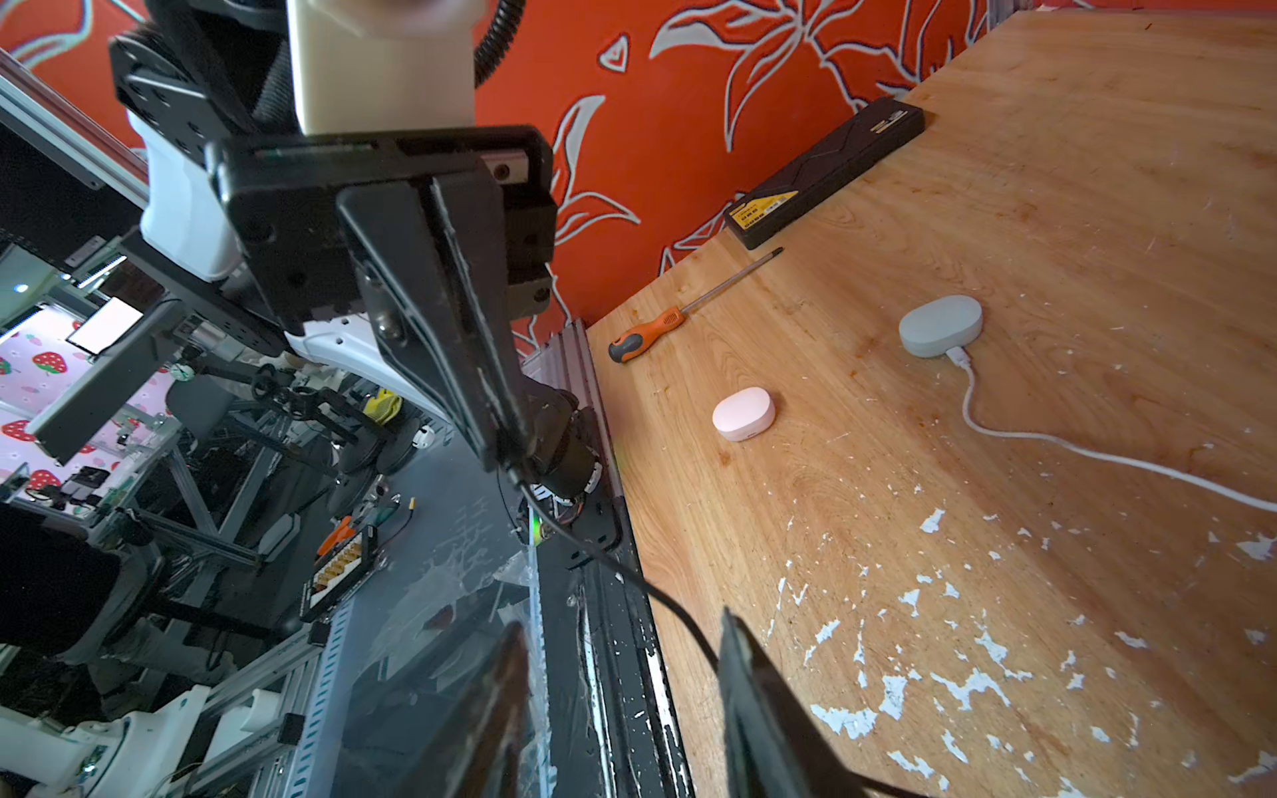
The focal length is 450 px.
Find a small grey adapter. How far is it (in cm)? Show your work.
Position in the image: (942, 325)
Endpoints: (932, 301), (951, 347)
Size in the image = sqrt((951 - 932)^2 + (347 - 301)^2) = 50 px
Real size: about 4.3 cm
Distance from the camera = focal length * real size / size in the image = 450 * 4.3 / 50 = 38.7 cm
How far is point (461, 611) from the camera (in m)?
0.525
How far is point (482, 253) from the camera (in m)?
0.134
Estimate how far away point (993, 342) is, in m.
0.370
